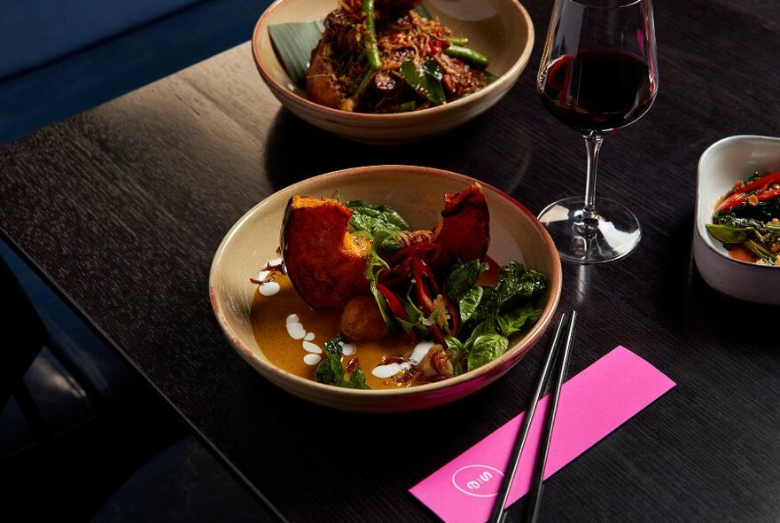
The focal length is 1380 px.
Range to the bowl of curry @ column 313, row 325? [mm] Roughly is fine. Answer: 938
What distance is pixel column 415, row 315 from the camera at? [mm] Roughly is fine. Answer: 908
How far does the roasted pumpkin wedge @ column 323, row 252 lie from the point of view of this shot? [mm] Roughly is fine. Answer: 905
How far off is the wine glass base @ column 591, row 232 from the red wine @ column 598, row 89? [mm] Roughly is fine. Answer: 129
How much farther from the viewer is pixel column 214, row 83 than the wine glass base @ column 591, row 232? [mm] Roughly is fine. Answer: 209
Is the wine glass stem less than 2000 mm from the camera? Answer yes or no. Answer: yes
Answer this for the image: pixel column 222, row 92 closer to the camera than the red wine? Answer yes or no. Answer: no
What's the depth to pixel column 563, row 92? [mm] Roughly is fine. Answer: 933
